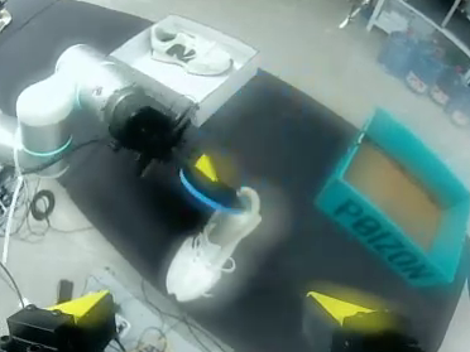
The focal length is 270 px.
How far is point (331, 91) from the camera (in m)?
1.78
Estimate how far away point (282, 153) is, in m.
0.70
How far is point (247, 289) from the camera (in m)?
0.59
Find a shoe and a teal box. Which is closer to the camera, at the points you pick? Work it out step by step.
Shoe: at (202, 259), depth ≈ 52.0 cm
Teal box: at (425, 266), depth ≈ 46.3 cm
Depths: 46.3 < 52.0
Closer to the camera: teal box
